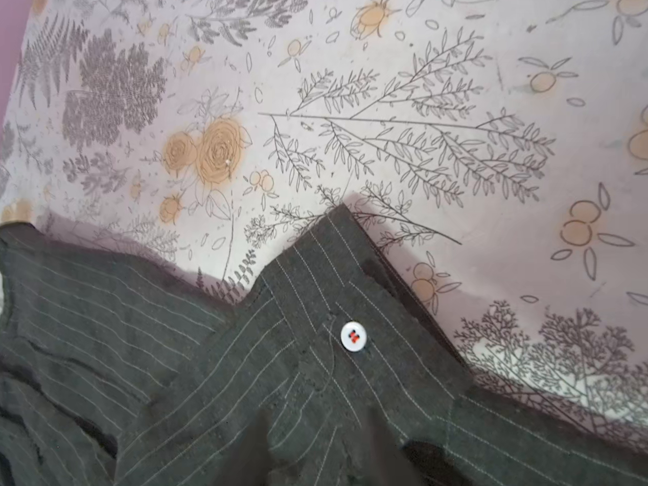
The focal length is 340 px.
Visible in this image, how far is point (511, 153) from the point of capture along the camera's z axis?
0.145 metres

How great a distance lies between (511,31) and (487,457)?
0.161 meters

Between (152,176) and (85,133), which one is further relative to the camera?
(85,133)

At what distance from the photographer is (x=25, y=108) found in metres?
0.373

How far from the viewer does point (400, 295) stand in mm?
157

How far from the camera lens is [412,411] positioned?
0.139 m

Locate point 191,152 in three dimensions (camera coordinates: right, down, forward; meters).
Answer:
(-0.093, -0.060, 0.237)

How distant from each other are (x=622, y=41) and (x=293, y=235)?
158 mm

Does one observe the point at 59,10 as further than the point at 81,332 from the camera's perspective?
Yes

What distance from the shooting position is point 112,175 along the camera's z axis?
28.2cm

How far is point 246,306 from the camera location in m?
0.181

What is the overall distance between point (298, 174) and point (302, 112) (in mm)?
34

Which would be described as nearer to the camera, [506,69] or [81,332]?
[506,69]

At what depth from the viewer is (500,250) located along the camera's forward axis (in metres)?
0.143

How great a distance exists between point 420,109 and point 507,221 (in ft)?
0.207

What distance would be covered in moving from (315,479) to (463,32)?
0.571ft

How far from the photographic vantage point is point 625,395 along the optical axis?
0.400ft

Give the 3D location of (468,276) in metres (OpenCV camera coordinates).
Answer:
(0.061, 0.013, 0.148)

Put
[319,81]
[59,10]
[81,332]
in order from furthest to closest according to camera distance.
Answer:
[59,10], [81,332], [319,81]

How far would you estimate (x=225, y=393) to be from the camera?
0.616 ft

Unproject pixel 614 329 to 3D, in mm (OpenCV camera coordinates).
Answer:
(102, 28, 125)

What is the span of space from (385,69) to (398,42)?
0.045 ft

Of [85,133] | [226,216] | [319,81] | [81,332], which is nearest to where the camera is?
[319,81]
